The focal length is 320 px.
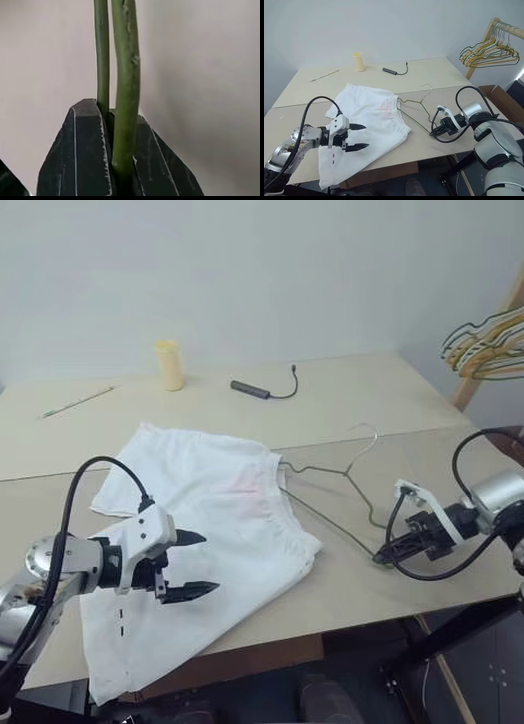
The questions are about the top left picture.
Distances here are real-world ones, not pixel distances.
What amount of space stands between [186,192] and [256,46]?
61 millimetres

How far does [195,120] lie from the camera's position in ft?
0.40

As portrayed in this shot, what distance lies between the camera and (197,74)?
0.12 metres

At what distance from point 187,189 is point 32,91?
0.394ft

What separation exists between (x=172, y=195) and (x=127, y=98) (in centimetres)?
2.0

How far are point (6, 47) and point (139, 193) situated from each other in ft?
0.45

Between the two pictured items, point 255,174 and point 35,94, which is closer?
point 255,174

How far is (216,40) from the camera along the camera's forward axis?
0.11 m

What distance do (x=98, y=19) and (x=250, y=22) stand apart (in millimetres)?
48

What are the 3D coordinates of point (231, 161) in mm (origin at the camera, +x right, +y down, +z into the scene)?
(34, 21, 117)

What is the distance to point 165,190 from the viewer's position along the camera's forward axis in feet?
0.21

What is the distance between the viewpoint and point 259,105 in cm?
11.0

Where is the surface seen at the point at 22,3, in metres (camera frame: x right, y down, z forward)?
(-0.054, -0.047, 0.155)

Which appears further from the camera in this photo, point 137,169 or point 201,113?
point 201,113

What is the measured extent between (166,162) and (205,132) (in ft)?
0.17

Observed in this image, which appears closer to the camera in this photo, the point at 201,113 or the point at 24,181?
the point at 201,113

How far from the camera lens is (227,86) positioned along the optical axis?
113 mm

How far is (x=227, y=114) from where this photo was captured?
0.12m

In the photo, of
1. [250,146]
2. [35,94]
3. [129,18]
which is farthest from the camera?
[35,94]

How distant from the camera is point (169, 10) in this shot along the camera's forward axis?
119 mm

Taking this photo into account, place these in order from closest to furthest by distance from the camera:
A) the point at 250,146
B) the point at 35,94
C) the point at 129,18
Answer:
the point at 129,18 → the point at 250,146 → the point at 35,94

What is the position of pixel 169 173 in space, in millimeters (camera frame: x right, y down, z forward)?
(8, 15, 67)

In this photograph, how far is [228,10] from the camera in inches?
4.29
